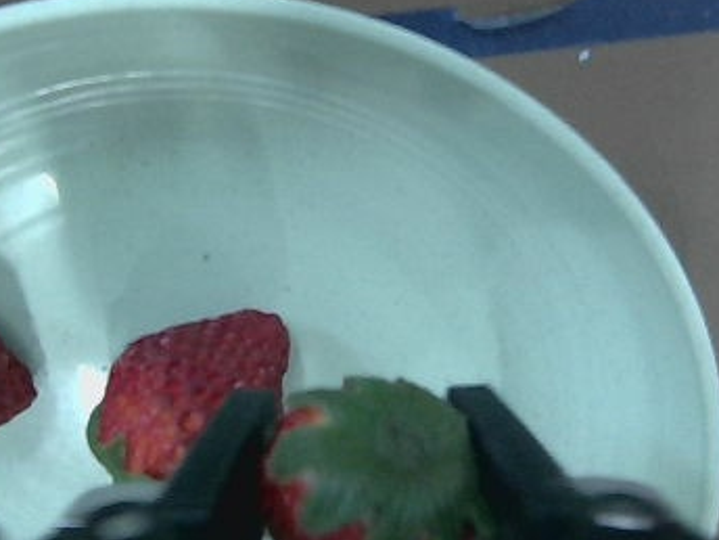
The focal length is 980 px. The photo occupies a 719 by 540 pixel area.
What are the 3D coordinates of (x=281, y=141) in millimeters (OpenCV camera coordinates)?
(-13, -22, 164)

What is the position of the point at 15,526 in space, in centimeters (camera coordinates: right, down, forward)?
(-6.7, 5.0, 19.1)

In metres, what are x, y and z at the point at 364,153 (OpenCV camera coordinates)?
(0.001, -0.020, 0.165)

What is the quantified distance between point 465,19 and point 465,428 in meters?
0.07

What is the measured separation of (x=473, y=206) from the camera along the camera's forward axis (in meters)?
0.17

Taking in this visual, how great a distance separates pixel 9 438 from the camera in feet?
0.60

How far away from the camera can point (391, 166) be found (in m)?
0.17

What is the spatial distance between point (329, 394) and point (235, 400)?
0.01 meters

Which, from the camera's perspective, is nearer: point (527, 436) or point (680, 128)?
point (527, 436)

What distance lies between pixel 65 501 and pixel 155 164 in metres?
0.07

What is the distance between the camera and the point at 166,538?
0.351 ft

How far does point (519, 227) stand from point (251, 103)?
5.1 centimetres

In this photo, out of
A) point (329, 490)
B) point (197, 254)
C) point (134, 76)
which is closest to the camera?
point (329, 490)

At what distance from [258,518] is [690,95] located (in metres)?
0.11

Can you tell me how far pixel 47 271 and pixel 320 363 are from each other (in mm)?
53

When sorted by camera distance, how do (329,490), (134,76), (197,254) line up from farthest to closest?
(197,254) → (134,76) → (329,490)

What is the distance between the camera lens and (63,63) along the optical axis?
0.14 m

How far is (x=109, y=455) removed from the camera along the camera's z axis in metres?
0.17

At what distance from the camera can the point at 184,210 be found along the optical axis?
170 mm

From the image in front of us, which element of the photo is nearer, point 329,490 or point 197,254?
point 329,490

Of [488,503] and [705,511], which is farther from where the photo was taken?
[705,511]

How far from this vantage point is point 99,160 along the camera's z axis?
16.2cm

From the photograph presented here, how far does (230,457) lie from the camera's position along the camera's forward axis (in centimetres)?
12.9
